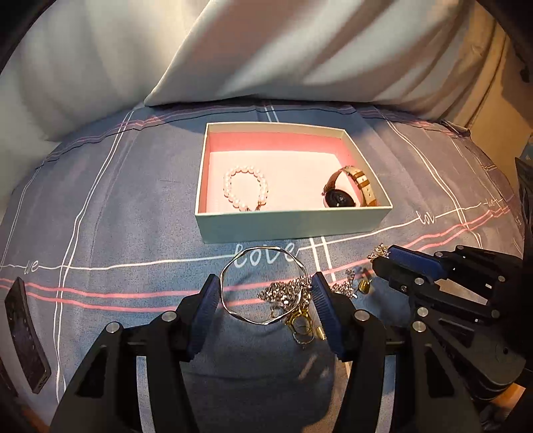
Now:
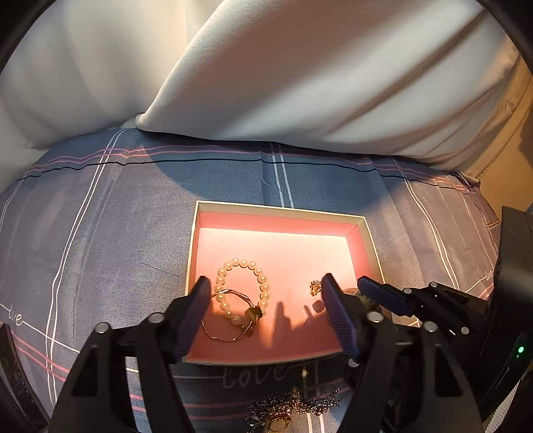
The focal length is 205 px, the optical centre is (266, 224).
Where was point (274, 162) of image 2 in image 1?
[266, 111]
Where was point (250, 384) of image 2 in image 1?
[262, 263]
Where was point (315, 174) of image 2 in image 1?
[302, 115]
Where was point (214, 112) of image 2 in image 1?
[213, 71]
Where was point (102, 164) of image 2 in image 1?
[120, 132]
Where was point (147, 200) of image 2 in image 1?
[164, 144]
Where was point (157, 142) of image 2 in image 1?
[167, 111]
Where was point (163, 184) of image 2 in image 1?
[176, 133]
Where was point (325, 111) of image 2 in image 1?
[295, 58]
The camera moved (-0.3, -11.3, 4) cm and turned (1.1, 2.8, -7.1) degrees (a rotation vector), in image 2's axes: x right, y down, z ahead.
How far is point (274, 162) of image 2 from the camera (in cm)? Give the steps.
Same point in image 1: (266, 111)
Lens distortion: too large to triangulate
Depth ≈ 32.1 cm
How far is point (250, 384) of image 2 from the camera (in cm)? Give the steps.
Same point in image 1: (262, 263)
Lens distortion: too large to triangulate
Depth ≈ 14.9 cm
